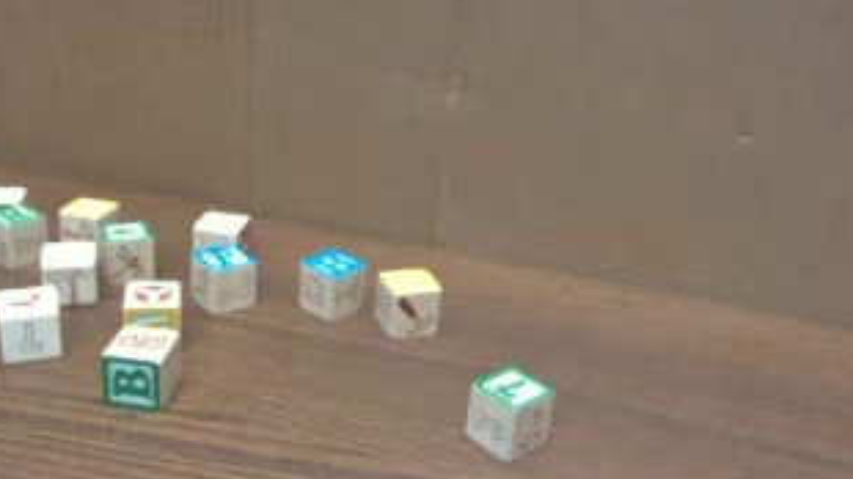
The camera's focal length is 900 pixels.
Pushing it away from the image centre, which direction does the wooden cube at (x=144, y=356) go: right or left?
left
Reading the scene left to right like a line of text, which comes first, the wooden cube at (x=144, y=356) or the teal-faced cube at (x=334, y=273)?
the wooden cube
